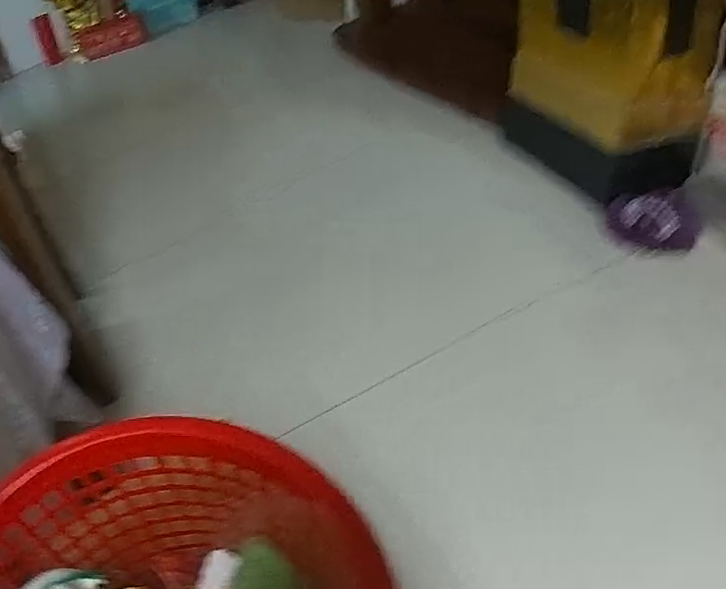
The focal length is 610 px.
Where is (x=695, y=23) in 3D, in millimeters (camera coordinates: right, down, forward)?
(918, -833, 1412)

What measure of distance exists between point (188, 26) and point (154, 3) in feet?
0.943

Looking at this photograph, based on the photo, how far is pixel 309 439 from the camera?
1175 mm

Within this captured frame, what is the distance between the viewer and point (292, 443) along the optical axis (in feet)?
3.853

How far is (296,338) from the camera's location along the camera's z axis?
1.388 metres

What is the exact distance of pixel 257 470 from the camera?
0.235 m

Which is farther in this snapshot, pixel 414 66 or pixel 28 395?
pixel 414 66

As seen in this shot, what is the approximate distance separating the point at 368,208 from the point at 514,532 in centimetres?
104.4

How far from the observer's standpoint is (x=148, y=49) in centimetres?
335.9

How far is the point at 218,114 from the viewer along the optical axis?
2.397m

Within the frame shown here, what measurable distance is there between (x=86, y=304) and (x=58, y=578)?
1500 millimetres

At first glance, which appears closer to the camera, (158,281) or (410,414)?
(410,414)

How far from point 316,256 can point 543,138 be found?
81.0 cm

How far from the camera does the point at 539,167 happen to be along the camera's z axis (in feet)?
6.138

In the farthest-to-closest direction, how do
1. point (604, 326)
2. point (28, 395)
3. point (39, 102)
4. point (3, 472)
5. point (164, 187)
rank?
1. point (39, 102)
2. point (164, 187)
3. point (604, 326)
4. point (28, 395)
5. point (3, 472)

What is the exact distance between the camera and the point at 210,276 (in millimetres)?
1588

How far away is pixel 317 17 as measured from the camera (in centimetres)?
323.5

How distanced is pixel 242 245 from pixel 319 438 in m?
0.705

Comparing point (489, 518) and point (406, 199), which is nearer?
point (489, 518)

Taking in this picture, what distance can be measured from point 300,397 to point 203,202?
891 mm

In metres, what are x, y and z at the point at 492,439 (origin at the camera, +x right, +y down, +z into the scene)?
(0.256, 0.278, 1.141)

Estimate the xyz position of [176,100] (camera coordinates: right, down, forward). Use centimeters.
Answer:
(-82.9, -92.8, 260.0)

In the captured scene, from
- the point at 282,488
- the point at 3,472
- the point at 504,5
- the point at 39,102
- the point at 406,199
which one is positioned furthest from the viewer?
the point at 39,102
